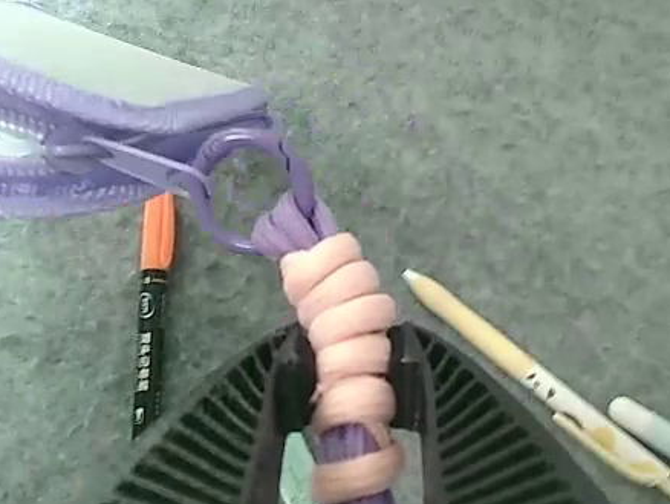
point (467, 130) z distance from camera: 33.6 centimetres
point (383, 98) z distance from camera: 34.3 centimetres
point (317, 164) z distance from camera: 32.9 centimetres
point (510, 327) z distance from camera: 29.9 centimetres
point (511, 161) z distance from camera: 32.9 centimetres
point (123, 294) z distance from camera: 30.8 centimetres
